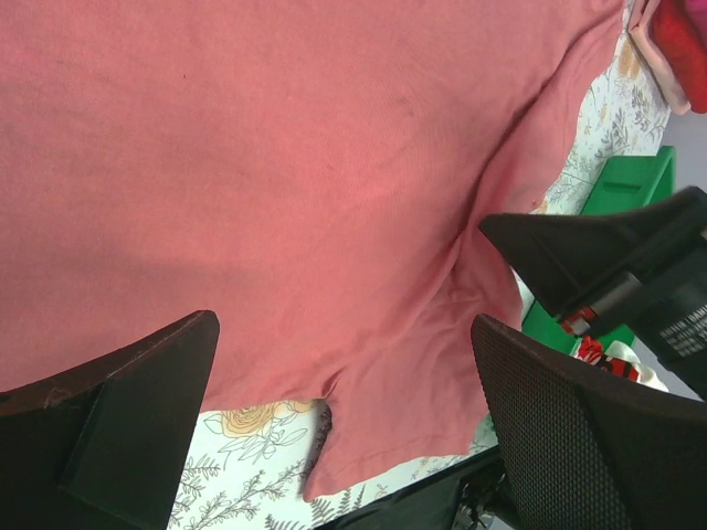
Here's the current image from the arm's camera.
Of the two, the spot at pixel [183, 179] and the spot at pixel [573, 54], which is closest to the camera? -> the spot at pixel [183, 179]
The spot at pixel [225, 369] and the spot at pixel [446, 405]: which is further from the camera? -> the spot at pixel [446, 405]
Camera distance of the spot at pixel [603, 417]? Round it. -> 0.07 m
the spot at pixel [626, 504] or the spot at pixel [40, 252] nearer to camera -> the spot at pixel [626, 504]
Please determine how far apart the spot at pixel [603, 417] and the spot at pixel [40, 252] are. Round it. -> 0.18 m
